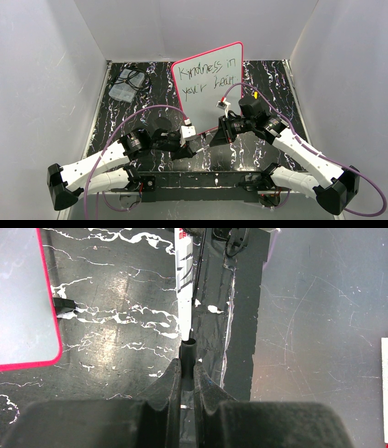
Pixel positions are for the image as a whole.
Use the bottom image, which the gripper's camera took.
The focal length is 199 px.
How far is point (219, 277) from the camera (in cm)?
34.9
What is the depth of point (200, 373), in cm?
11.1
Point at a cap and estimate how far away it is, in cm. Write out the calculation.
Pixel: (187, 352)
Endpoints: (186, 390), (188, 339)
Span in the image = √((188 − 186)² + (390 − 339)²) = 51 px
Physical span ≈ 3.7 cm
Distance from the camera = focal length × physical span ÷ span in the image = 199 × 3.7 ÷ 51 = 14.4 cm
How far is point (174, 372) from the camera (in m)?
0.112
